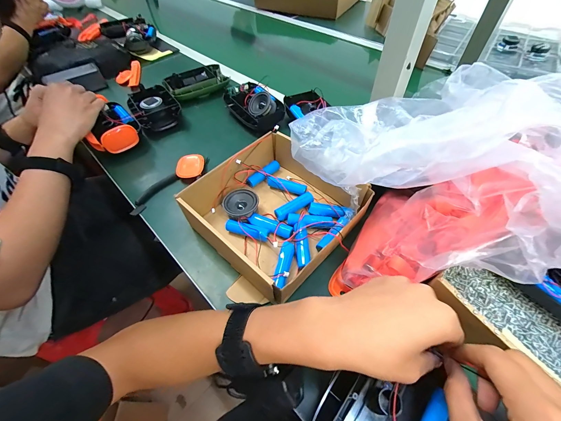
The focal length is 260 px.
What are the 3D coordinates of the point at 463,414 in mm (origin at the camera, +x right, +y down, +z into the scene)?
(138, 154, 195)

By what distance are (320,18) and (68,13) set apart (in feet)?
3.849

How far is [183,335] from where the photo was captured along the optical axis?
25.6 centimetres

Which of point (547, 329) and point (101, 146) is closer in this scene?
point (547, 329)

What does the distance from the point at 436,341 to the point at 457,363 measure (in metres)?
0.060

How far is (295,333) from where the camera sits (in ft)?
0.684

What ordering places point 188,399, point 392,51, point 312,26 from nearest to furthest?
point 392,51
point 188,399
point 312,26

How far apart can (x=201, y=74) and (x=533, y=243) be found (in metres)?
0.756

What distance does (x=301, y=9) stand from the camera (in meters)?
1.063

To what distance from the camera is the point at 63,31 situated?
0.911 metres

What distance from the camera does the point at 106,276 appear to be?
562 mm

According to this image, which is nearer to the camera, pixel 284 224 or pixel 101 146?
pixel 284 224

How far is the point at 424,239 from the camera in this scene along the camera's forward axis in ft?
1.003

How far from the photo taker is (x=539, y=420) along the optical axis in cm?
15.7

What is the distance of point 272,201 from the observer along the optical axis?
0.438 m

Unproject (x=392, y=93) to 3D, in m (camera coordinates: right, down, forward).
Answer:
(0.179, -0.187, 0.413)

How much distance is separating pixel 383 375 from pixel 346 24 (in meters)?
1.248

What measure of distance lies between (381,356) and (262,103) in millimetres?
512

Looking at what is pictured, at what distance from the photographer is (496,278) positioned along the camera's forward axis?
335mm

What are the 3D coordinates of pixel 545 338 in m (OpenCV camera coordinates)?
(0.299, 0.145, 0.291)

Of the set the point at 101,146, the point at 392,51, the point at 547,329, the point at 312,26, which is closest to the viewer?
the point at 547,329

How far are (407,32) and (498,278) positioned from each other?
348 mm

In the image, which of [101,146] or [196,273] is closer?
[196,273]
